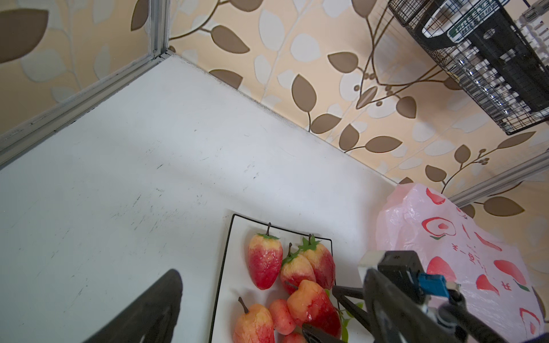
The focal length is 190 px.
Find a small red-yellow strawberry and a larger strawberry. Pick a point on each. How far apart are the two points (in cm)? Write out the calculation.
Small red-yellow strawberry: pixel (296, 270), depth ≈ 29.3 cm
Larger strawberry: pixel (313, 249), depth ≈ 33.2 cm
Difference in the image plane ≈ 3.8 cm
Depth difference = 33.2 - 29.3 = 3.9 cm
Total distance = sqrt(difference in the image plane^2 + depth difference^2) = sqrt(3.8^2 + 3.9^2) = 5.4 cm
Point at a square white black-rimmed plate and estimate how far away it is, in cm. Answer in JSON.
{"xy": [235, 286], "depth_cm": 28.4}
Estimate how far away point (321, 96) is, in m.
0.598
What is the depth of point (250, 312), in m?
0.242
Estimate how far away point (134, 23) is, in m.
0.455
